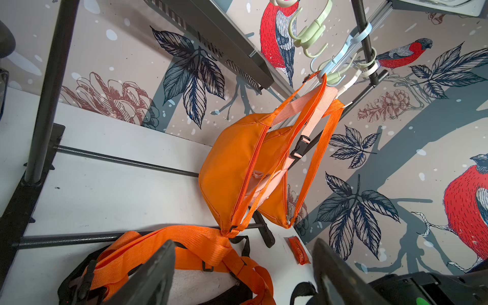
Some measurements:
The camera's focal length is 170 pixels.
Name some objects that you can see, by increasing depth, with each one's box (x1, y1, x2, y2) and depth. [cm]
1. green plastic hook: [288, 0, 333, 58], 30.3 cm
2. light blue plastic hook: [317, 22, 372, 80], 36.3 cm
3. black metal rack: [144, 0, 294, 96], 36.9 cm
4. orange bag: [90, 225, 276, 305], 37.0 cm
5. orange bag: [199, 75, 344, 238], 44.5 cm
6. small orange packet: [288, 236, 310, 265], 63.9 cm

